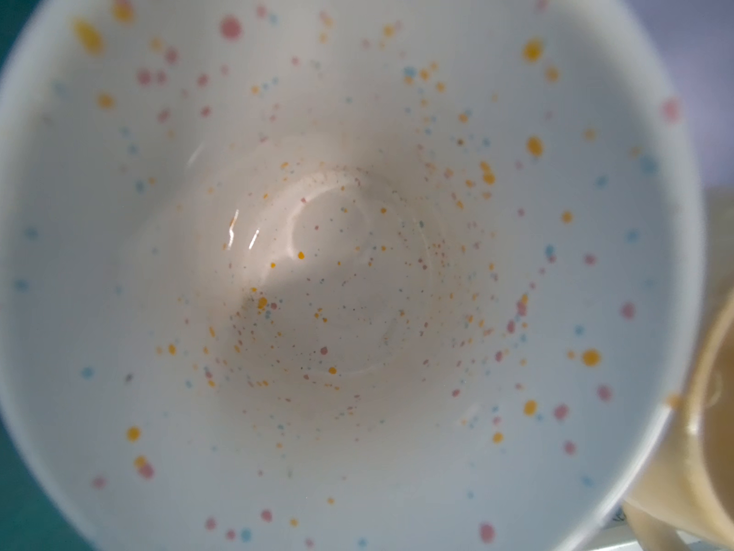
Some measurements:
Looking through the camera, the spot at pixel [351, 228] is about 12.4 centimeters away.
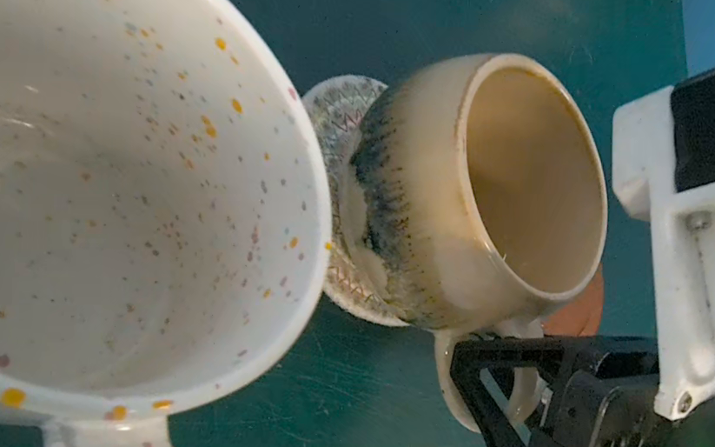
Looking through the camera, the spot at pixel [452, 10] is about 35.3 centimeters away.
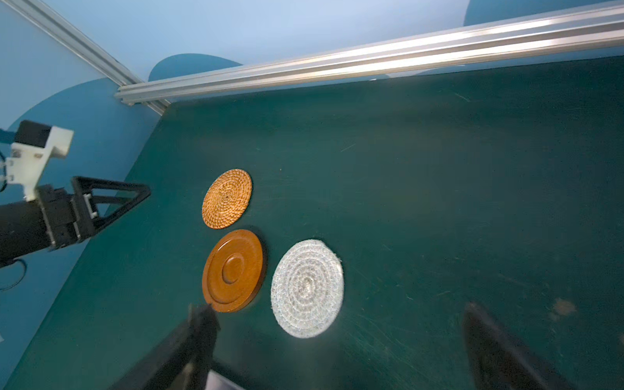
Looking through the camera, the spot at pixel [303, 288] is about 35.4 centimeters away.
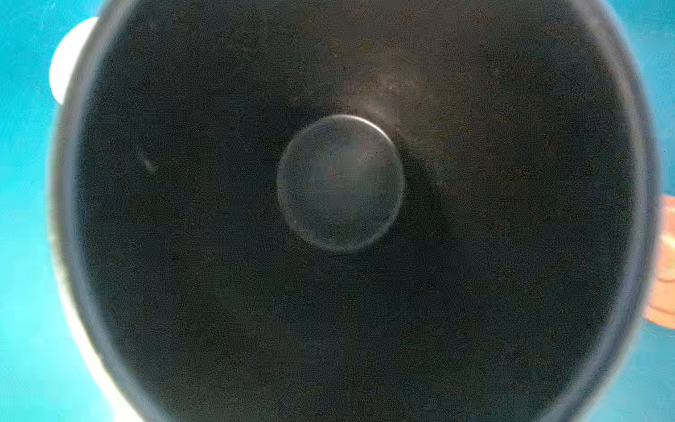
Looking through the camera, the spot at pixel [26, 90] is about 34.1 centimeters away.
